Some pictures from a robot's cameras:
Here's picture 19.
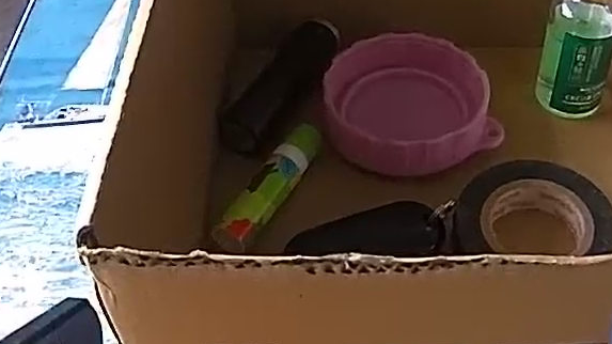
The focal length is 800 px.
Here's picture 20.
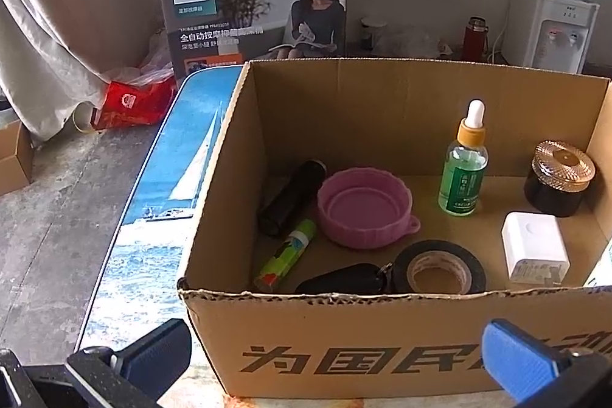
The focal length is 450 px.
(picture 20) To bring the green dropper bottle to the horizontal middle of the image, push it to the left.
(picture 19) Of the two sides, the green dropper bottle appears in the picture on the right.
